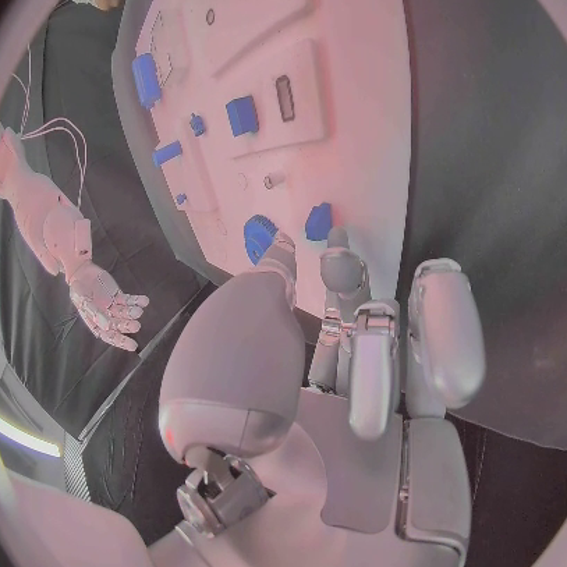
point (410, 112) depth from viewpoint - 0.068 metres
point (303, 82) camera distance - 0.089 metres
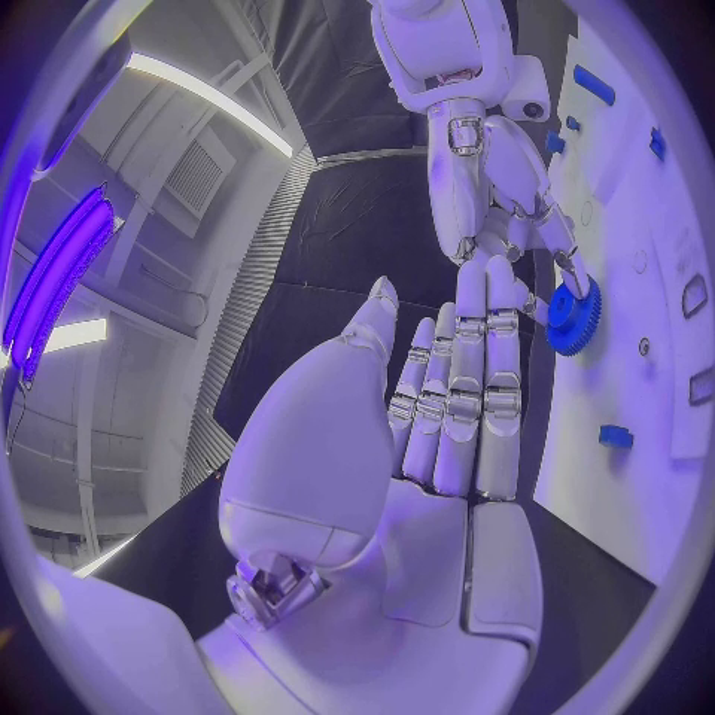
point (239, 392) depth from viewpoint - 0.975 metres
point (410, 206) camera distance - 0.852 metres
